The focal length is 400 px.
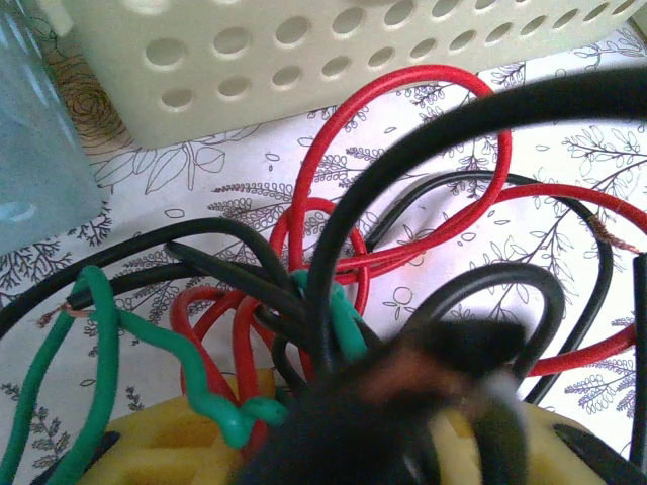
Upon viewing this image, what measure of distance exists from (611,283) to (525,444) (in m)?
0.097

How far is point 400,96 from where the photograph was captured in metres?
0.141

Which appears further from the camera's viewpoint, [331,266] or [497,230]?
[497,230]

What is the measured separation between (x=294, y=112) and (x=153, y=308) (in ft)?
0.239

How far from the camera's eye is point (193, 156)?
4.77 inches

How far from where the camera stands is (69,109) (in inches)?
4.71

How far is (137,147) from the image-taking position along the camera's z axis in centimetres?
11.9

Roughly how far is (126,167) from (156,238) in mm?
30

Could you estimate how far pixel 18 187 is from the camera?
0.260 ft

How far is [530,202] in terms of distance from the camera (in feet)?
0.443

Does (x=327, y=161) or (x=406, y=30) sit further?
(x=327, y=161)

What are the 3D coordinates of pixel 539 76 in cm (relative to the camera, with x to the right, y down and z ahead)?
(8.5, -6.7, 15.6)

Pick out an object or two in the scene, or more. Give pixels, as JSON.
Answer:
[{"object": "cables", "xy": [321, 303]}]

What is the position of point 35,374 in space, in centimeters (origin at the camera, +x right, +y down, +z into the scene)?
(-6.7, 3.0, 9.0)

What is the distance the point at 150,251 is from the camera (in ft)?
0.359

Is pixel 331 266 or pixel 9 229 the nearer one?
pixel 331 266

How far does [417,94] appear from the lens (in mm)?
143
